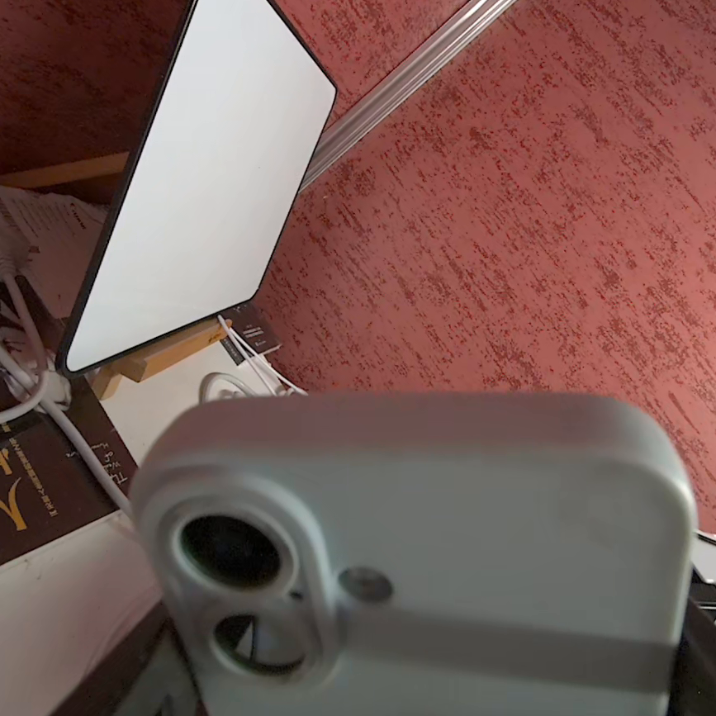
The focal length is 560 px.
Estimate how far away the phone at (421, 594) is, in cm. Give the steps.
True size ≈ 6.6 cm
Endpoints: (163, 594), (686, 594)
Apparent size = 686 − 163 = 523 px
Depth = focal length × true size ÷ apparent size = 560 × 6.6 ÷ 523 = 7.1 cm
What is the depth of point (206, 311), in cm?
60.3
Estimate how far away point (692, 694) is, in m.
0.077
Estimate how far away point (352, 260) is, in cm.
88.5
